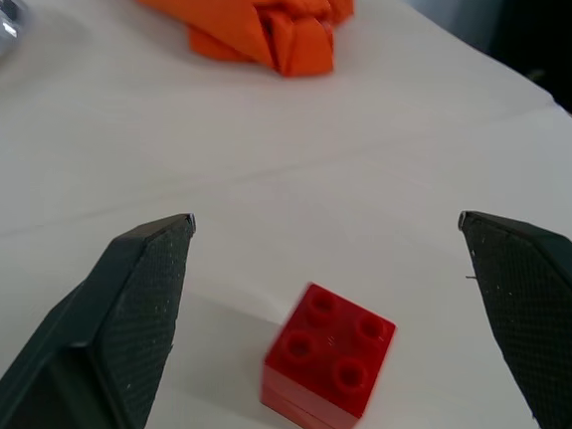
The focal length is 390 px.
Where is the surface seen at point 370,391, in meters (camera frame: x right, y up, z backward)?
(0.023, -0.049, -0.108)

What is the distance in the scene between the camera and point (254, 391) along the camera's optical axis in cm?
13.5

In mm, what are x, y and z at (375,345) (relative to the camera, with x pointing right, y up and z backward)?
(26, -39, -115)

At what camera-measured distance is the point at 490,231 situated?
3.52 inches

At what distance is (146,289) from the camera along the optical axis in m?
0.072

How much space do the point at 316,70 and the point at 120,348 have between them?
28.8cm

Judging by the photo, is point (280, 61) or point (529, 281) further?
point (280, 61)

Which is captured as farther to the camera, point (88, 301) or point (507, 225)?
point (507, 225)

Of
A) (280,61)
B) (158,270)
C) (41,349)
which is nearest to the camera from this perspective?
(41,349)

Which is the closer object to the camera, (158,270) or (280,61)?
(158,270)

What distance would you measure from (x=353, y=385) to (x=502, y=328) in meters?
0.046

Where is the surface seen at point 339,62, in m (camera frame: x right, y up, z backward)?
(0.047, 0.133, -0.338)

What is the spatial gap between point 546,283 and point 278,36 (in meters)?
0.271

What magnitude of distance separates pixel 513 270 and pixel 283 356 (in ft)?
0.216

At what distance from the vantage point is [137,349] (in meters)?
0.068

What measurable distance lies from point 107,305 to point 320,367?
0.070m

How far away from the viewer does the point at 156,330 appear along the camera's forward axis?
0.077 metres

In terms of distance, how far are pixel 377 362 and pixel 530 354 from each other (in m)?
0.049

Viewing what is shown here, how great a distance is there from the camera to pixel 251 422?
13.1cm

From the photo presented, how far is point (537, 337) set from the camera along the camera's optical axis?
0.071m

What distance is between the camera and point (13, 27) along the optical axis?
0.270 m

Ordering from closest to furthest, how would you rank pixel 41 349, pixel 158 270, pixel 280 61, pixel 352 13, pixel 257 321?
pixel 41 349 < pixel 158 270 < pixel 257 321 < pixel 280 61 < pixel 352 13

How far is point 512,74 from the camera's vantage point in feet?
1.182
